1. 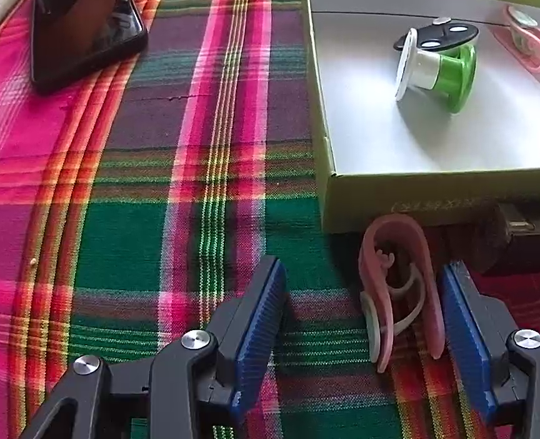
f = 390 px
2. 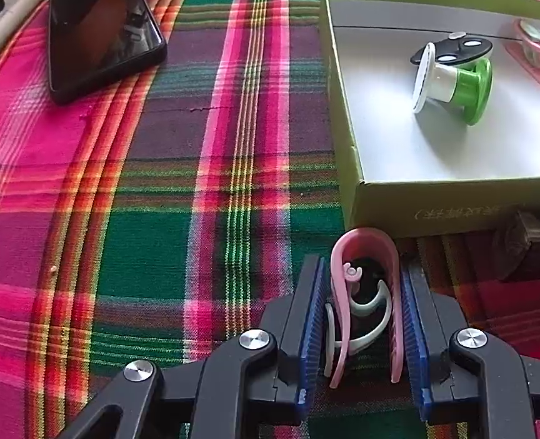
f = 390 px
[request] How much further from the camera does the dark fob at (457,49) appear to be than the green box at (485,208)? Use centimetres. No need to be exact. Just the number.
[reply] 5
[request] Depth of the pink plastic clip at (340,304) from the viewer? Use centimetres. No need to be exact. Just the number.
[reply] 11
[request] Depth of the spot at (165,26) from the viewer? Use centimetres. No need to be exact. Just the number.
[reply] 22
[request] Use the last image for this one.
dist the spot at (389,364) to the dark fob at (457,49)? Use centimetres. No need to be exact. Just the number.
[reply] 16
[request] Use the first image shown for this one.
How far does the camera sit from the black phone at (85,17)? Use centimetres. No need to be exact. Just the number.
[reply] 20
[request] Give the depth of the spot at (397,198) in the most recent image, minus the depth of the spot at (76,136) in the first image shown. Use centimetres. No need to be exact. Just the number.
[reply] -6
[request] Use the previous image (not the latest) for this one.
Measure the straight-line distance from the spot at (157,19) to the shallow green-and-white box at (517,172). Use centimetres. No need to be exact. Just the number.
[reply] 22
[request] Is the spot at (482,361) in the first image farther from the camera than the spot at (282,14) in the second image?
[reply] No.
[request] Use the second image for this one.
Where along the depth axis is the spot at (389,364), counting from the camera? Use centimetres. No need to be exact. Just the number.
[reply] 12
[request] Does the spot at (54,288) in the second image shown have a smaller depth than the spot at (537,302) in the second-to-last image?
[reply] No.
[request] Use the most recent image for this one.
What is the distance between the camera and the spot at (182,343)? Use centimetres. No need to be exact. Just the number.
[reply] 13
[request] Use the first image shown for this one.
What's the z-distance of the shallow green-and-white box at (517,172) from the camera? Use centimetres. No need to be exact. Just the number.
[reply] 10
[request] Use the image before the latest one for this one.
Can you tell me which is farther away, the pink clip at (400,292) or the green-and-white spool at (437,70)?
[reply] green-and-white spool
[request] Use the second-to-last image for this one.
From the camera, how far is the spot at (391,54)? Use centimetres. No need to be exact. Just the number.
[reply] 18
